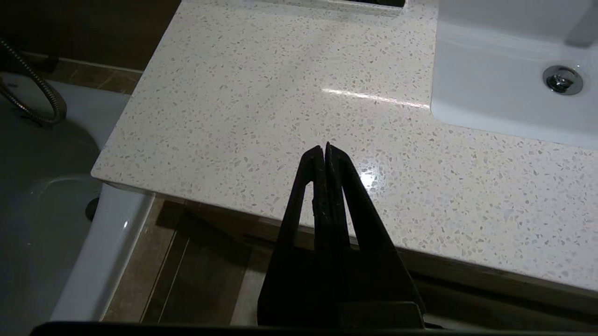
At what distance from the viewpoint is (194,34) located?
36.4 cm

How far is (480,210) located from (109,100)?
685 mm

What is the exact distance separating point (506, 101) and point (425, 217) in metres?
0.30

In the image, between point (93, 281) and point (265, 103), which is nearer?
point (265, 103)

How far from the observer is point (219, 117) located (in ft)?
1.04

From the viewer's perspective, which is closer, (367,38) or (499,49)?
(367,38)

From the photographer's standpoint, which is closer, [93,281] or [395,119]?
[395,119]

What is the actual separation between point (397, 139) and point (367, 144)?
30 millimetres

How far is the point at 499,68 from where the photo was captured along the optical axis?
466 mm

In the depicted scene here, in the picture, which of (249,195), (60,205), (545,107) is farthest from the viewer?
(60,205)

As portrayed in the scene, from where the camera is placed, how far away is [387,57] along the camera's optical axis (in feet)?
1.11

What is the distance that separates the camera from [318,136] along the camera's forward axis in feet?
0.99

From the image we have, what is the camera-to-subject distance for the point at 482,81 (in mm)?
455

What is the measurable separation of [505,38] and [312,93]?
38.2 centimetres

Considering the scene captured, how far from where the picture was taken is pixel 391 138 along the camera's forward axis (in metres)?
0.30

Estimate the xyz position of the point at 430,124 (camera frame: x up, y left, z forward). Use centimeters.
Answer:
(4.8, -13.1, 30.3)

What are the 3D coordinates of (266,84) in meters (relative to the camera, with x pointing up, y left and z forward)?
(0.096, 0.036, 0.331)

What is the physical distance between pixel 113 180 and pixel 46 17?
0.57 m

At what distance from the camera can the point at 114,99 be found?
0.63 metres

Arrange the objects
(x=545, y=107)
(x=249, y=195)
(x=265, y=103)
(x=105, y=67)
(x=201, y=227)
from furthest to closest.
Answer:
(x=105, y=67), (x=201, y=227), (x=545, y=107), (x=265, y=103), (x=249, y=195)

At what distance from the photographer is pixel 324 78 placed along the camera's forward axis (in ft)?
1.08

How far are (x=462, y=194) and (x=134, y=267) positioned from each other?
1.688 ft

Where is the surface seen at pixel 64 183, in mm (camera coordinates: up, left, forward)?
(-34, 714, 918)
